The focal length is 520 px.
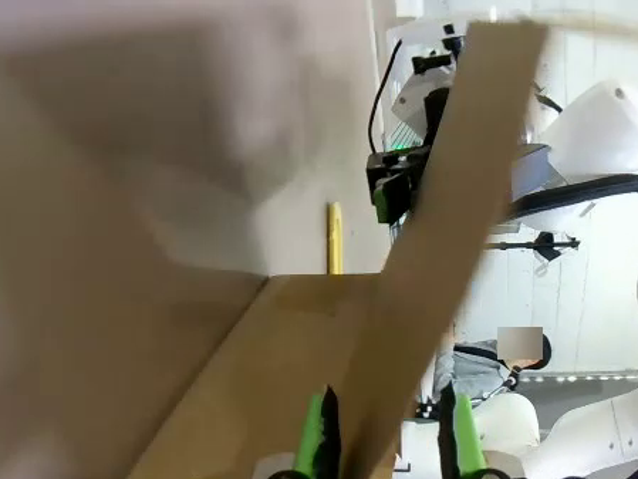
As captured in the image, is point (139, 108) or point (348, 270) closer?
point (139, 108)

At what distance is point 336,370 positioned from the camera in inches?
10.02

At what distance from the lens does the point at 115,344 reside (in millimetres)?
218

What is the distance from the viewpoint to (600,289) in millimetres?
3313

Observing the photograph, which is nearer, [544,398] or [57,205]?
[57,205]

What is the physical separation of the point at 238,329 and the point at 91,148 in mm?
160

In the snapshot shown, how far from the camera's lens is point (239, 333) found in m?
0.318

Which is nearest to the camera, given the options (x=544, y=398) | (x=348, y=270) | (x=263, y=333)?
(x=263, y=333)

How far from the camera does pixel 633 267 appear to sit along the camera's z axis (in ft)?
10.345

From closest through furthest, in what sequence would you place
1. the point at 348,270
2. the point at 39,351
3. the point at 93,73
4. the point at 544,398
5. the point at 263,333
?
the point at 39,351
the point at 93,73
the point at 263,333
the point at 348,270
the point at 544,398

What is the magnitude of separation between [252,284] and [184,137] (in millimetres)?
122

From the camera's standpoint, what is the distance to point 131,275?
232 mm

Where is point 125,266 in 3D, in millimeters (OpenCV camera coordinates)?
(-89, 12, 227)

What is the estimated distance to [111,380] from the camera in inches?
8.40

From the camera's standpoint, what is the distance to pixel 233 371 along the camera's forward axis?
0.918ft

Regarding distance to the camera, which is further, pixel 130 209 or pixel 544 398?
pixel 544 398

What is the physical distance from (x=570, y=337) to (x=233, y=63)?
389.8cm

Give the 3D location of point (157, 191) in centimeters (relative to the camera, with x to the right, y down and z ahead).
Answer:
(-8.2, -2.5, 25.1)

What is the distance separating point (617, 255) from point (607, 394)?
1153 mm

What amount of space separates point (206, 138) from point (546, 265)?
3.421 meters

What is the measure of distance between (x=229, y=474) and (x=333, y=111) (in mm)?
409

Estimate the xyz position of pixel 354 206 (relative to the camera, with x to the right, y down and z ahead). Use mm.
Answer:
(43, -40, 624)

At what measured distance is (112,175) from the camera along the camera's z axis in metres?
0.219
